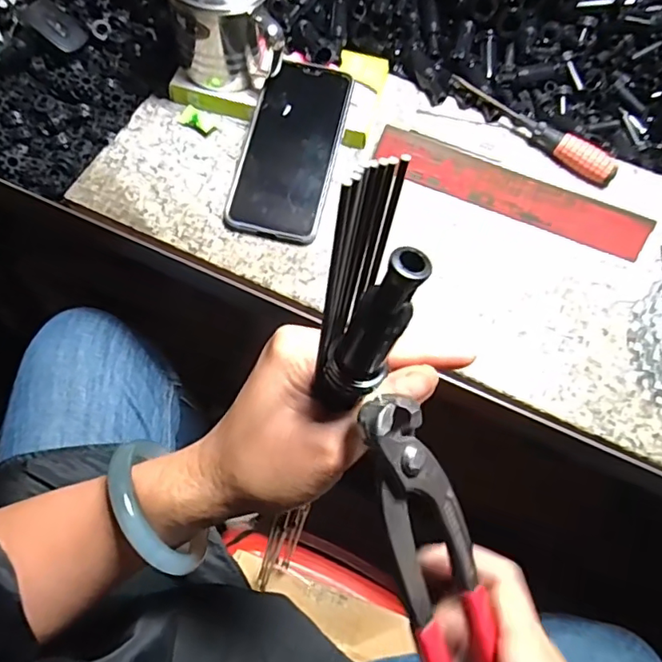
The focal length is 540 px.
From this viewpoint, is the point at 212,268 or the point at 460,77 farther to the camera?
the point at 460,77

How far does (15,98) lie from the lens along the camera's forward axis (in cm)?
46.7

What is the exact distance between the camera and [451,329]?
1.338ft

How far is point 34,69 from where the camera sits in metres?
0.479

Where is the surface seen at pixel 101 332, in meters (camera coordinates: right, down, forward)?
(-0.216, 0.002, 0.505)

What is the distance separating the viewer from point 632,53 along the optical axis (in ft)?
1.684

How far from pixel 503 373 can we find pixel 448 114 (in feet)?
0.851

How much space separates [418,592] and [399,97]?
17.29 inches

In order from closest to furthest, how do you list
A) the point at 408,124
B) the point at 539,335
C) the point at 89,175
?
the point at 539,335
the point at 89,175
the point at 408,124

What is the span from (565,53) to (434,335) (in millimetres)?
313

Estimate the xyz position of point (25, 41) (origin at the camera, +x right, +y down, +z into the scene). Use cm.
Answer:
(-27.2, -25.7, 47.8)

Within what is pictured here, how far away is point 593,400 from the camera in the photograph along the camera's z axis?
390mm

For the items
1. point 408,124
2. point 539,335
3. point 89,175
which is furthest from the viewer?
point 408,124

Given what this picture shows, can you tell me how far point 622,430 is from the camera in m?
0.382

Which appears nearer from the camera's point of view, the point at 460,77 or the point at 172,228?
the point at 172,228

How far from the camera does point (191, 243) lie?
1.397 ft

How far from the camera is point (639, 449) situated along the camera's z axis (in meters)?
0.379

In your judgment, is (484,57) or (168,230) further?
(484,57)

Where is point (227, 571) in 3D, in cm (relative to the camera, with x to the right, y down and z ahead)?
(-9.1, 21.1, 47.2)

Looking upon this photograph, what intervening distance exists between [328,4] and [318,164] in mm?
174

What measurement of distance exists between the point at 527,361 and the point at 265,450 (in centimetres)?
25.1

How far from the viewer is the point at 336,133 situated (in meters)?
0.448

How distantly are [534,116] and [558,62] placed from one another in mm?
61
